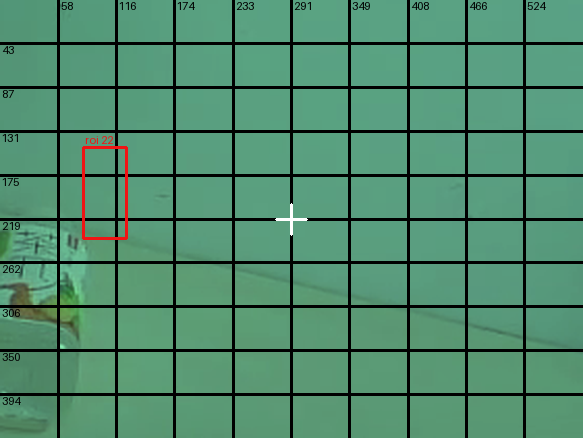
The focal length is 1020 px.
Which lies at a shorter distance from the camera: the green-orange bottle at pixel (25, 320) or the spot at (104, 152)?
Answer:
green-orange bottle at pixel (25, 320)
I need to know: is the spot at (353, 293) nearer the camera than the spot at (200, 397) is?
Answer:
Nope.
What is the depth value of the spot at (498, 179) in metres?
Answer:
0.702
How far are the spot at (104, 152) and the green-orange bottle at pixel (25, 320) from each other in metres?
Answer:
0.231
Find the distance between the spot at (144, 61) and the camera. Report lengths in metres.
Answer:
0.693
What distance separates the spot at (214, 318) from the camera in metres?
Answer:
0.682
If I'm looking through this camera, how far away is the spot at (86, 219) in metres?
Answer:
0.752
